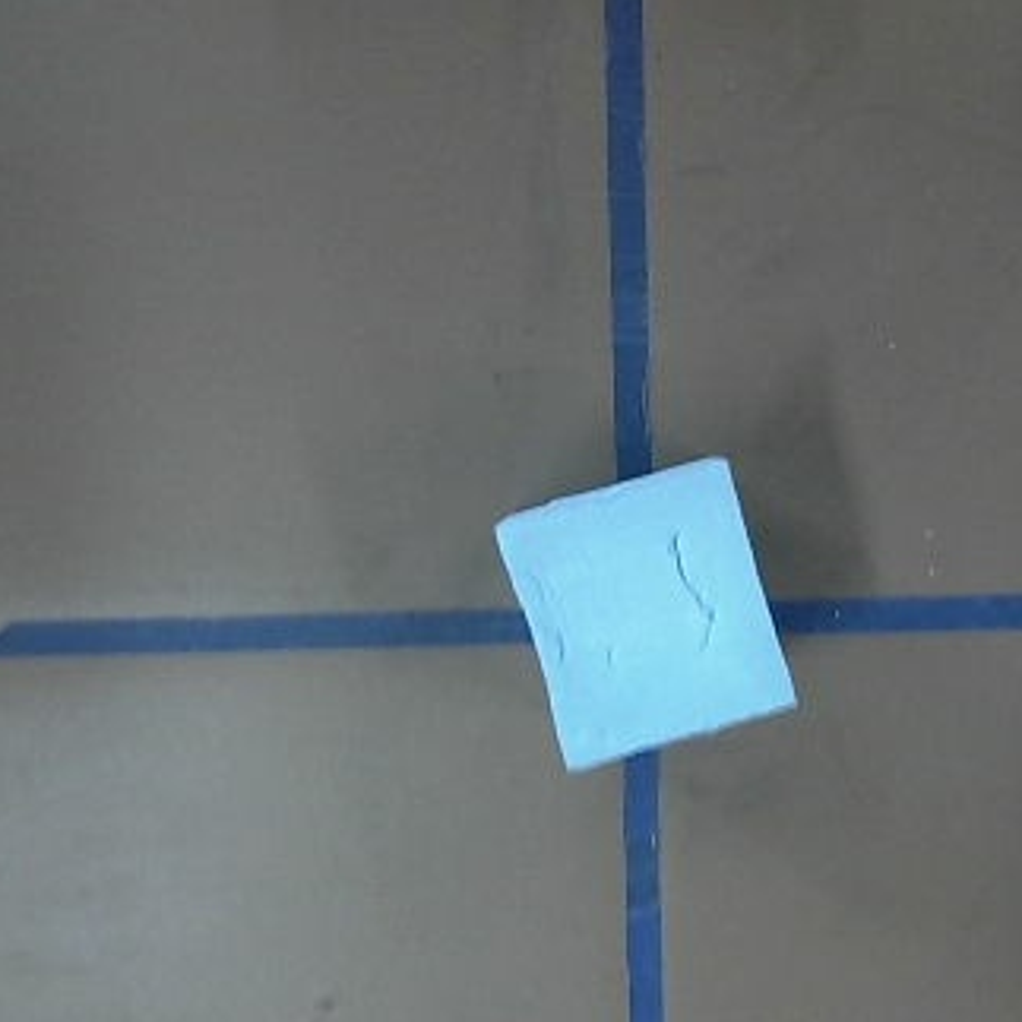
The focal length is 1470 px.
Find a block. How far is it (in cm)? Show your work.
Position in the image: (637, 583)
Endpoints: (608, 488), (681, 737)
Apparent size = sqrt((681 - 608)**2 + (737 - 488)**2) = 259 px
True size ~ 6.2 cm
Distance from the camera = focal length * true size / apparent size = 1470 * 6.2 / 259 = 35.2 cm
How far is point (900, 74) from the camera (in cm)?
38.3
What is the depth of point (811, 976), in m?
0.431
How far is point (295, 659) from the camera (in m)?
0.408
